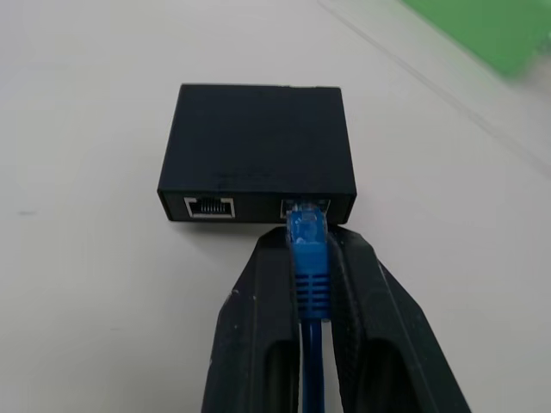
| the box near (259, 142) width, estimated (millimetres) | 52 |
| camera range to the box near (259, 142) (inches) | 4 |
